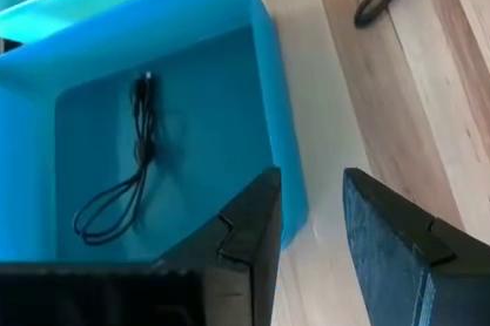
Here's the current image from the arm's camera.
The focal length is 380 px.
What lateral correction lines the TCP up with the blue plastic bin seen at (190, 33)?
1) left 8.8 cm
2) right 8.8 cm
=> 1
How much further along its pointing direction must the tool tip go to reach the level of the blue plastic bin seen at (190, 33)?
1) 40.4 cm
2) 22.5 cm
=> 2
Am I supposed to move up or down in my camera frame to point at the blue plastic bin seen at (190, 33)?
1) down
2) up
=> 2
